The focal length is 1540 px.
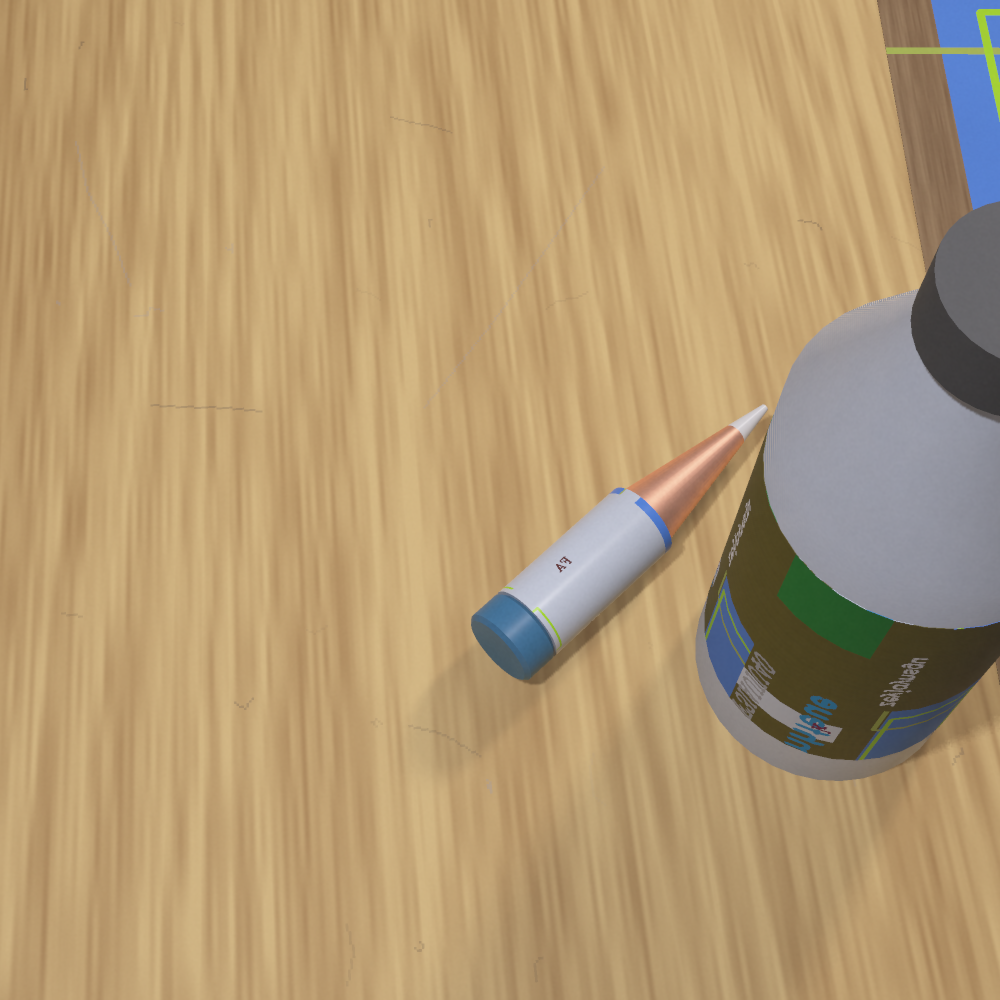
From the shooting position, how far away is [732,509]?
1.204 feet

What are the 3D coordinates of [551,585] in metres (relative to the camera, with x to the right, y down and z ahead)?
(0.011, 0.019, 0.336)

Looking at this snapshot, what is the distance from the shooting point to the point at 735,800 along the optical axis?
13.18 inches

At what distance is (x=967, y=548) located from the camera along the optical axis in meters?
0.242

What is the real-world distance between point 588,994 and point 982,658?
10.6cm

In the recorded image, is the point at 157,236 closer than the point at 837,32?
Yes

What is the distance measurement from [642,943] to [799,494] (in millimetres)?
115

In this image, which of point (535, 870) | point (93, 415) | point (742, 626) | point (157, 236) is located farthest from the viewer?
point (157, 236)

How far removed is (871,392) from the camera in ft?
0.794

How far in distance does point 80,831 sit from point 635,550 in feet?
0.439

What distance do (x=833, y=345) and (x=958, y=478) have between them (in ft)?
0.112

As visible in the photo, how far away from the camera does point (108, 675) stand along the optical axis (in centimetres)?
34.4

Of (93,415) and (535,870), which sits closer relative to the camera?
(535,870)

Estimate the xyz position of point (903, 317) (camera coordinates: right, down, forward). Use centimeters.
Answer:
(6.3, -2.9, 24.1)

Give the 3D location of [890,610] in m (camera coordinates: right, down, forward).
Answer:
(0.065, 0.018, 0.258)

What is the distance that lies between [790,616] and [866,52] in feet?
0.716

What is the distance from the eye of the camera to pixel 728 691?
328 mm

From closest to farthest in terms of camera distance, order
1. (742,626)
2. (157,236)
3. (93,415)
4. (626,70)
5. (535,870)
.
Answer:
(742,626) → (535,870) → (93,415) → (157,236) → (626,70)

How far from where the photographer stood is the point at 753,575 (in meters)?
0.289

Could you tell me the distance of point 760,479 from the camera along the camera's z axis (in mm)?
276

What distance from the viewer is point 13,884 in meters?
0.322

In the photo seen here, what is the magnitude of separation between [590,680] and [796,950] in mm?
72
